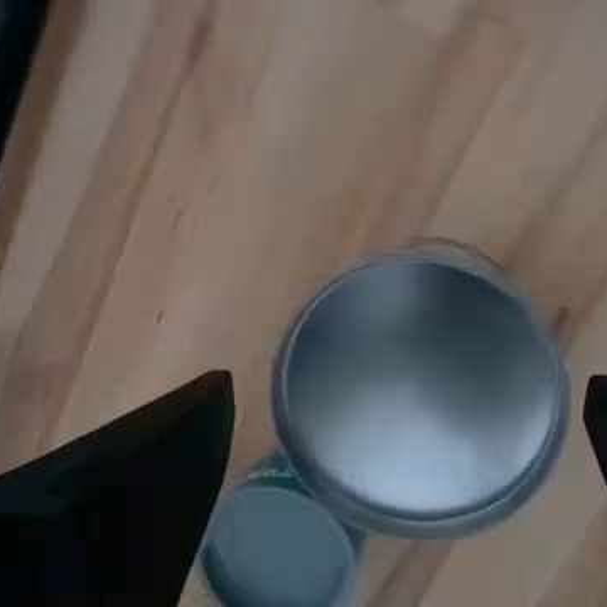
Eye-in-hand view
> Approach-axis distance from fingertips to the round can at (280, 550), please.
7.0 centimetres
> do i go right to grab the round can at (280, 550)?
no
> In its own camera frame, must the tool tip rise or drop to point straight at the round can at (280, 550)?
down
